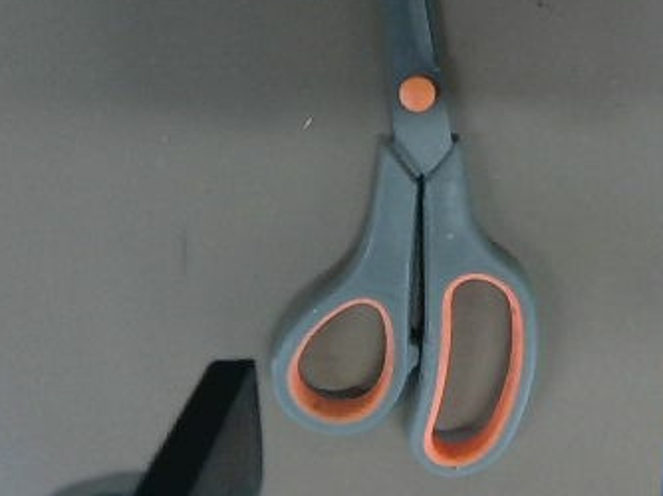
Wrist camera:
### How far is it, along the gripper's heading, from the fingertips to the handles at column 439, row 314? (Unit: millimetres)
The handles at column 439, row 314: 103 millimetres.

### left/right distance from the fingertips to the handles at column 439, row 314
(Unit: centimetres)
Should be 1.9 centimetres to the left.

